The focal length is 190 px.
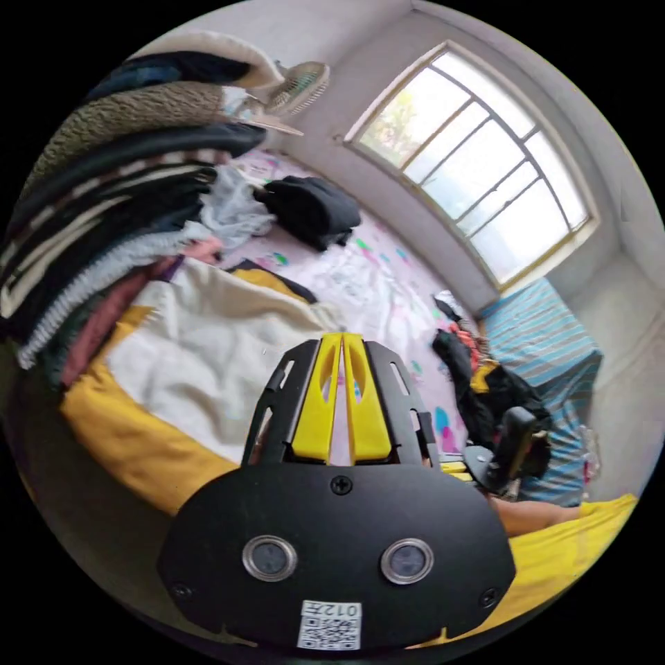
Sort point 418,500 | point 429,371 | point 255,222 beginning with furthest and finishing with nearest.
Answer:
1. point 429,371
2. point 255,222
3. point 418,500

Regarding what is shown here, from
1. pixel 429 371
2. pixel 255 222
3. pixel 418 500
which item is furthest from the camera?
pixel 429 371

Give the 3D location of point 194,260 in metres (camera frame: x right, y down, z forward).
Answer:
(-0.304, -0.171, 0.335)

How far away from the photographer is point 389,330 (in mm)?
1159

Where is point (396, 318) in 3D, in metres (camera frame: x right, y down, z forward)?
(0.421, -0.139, 1.287)

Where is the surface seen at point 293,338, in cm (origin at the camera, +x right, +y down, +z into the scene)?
(-8.8, -0.2, 40.5)

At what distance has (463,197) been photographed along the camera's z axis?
7.622 ft

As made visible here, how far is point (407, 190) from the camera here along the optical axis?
2311 mm

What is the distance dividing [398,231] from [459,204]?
4.218 ft

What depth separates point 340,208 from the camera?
1136 mm

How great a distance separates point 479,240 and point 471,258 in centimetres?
48.9

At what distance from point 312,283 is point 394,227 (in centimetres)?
250.6

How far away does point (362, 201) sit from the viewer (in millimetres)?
2558

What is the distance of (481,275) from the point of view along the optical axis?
108.89 inches

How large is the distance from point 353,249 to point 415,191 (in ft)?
6.722

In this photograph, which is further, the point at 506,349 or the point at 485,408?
the point at 506,349

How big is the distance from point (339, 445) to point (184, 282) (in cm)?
64.2

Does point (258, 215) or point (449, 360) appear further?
point (449, 360)

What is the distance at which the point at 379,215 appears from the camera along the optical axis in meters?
2.636

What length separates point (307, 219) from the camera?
104.4 cm

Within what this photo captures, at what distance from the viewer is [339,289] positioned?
1061 mm

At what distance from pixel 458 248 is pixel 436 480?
11.864 ft

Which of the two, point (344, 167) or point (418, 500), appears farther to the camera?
point (344, 167)
